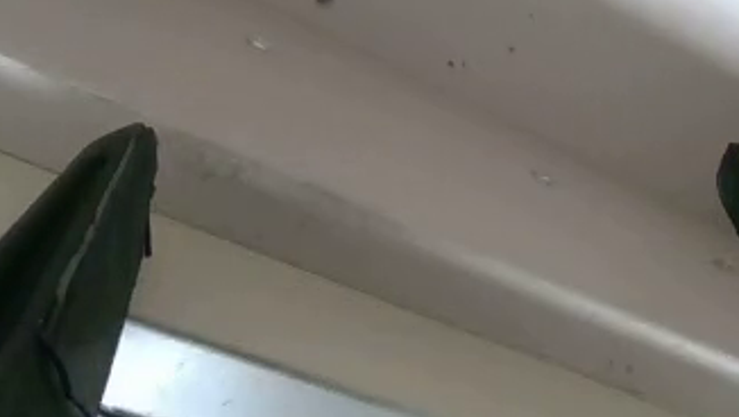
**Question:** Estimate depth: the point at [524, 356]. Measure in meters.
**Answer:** 0.159 meters

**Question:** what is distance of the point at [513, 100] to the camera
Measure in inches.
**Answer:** 9.9 inches

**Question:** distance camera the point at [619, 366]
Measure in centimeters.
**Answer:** 16.1 centimeters

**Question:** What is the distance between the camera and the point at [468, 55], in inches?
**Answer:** 9.7 inches

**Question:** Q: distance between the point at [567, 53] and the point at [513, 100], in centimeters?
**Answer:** 2.4 centimeters

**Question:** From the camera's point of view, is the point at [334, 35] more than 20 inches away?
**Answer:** no

